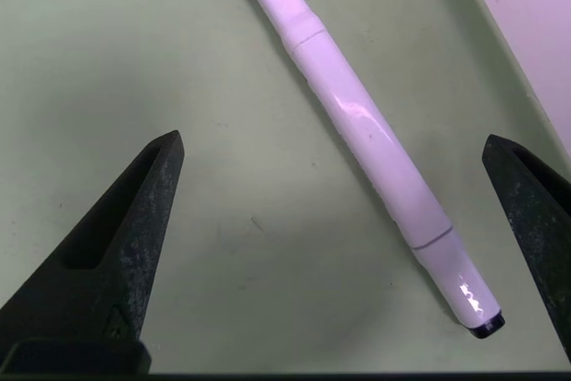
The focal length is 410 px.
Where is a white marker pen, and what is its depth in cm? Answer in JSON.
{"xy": [408, 198], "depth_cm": 13.4}
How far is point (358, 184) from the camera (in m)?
0.149
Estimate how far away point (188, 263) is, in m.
0.146
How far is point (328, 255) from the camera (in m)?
0.147
